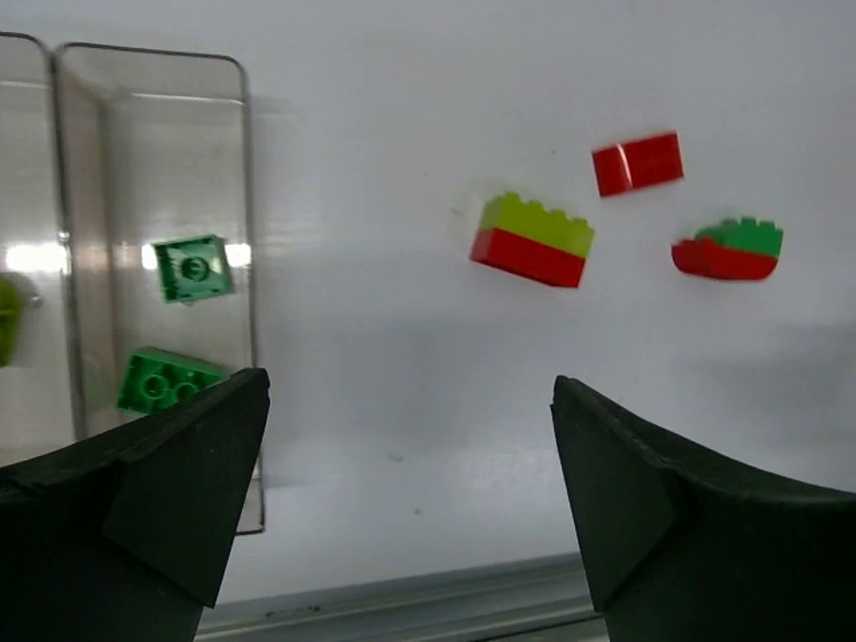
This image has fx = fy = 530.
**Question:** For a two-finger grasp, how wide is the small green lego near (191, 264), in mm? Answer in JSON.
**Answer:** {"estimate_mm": 35}

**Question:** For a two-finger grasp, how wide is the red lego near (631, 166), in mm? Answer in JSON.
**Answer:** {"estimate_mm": 31}

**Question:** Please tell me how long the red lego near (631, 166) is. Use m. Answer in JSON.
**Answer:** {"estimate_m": 0.057}

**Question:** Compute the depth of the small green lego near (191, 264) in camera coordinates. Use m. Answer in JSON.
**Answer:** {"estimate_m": 0.280}

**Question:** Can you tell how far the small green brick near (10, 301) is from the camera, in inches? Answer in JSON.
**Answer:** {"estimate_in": 10.5}

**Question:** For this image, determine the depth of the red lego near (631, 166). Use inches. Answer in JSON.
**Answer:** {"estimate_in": 13.3}

